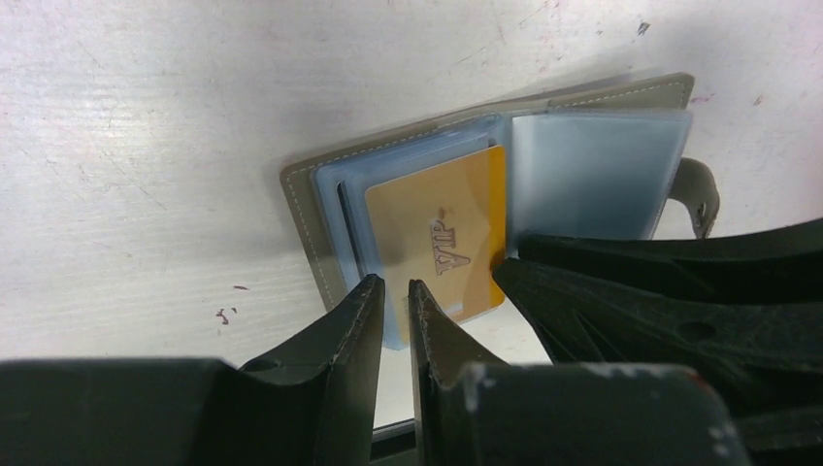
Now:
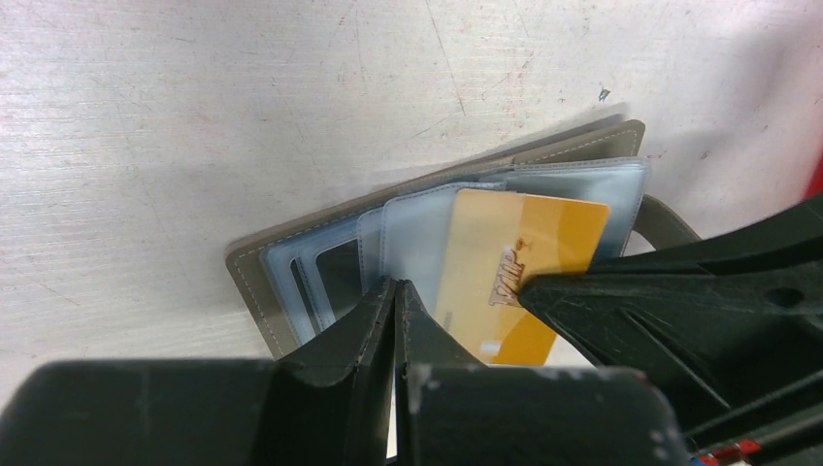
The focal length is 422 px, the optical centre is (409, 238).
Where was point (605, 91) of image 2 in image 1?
[644, 24]
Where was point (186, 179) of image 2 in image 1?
[257, 93]
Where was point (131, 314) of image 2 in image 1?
[206, 223]
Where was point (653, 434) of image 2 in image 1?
on the gripper
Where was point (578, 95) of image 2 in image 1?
[617, 28]
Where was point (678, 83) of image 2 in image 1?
[724, 17]
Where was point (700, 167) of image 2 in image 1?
[752, 115]
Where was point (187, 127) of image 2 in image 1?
[259, 44]
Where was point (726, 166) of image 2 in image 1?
[783, 115]
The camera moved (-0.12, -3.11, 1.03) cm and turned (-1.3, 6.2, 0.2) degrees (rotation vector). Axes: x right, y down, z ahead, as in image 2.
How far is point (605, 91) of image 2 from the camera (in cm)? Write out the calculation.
In image 1: (644, 24)
Lens distortion: small
Corrected for the turn = (644, 24) rotated by (1.3, -6.2, -0.2) degrees = (589, 23)
Parallax in y = 23 - 91 = -68 px
Pixels from centre = 23 - 238 = -215 px
Depth = (focal length · move down - pixels from centre · move ahead) / parallax = (422 · (-3.11) - (-215) · 1.03) / (-68) = (-1312.42 - (-221.45)) / (-68) = -1090.97 / (-68) = 16.0 cm
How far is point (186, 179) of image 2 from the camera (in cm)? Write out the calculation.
In image 1: (257, 93)
Lens distortion: small
Corrected for the turn = (257, 93) rotated by (1.3, -6.2, -0.2) degrees = (201, 76)
Parallax in y = 76 - 179 = -103 px
Pixels from centre = 76 - 238 = -162 px
Depth = (focal length · move down - pixels from centre · move ahead) / parallax = (422 · (-3.11) - (-162) · 1.03) / (-103) = (-1312.42 - (-166.86)) / (-103) = -1145.56 / (-103) = 11.1 cm
